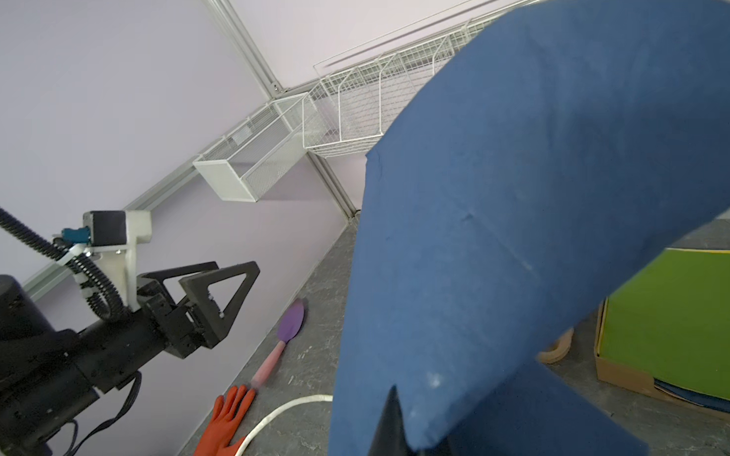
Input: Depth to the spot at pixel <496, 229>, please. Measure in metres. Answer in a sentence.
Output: The depth is 0.072 m.
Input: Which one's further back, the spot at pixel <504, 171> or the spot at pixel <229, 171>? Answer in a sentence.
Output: The spot at pixel <229, 171> sits farther back.
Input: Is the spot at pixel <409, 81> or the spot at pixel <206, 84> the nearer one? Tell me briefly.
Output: the spot at pixel <409, 81>
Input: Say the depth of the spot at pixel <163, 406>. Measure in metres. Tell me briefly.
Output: Looks like 0.799 m.
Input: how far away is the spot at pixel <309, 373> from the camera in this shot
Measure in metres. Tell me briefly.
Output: Close to 0.717 m.
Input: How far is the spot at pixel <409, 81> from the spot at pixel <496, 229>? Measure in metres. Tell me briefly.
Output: 0.686 m or so.
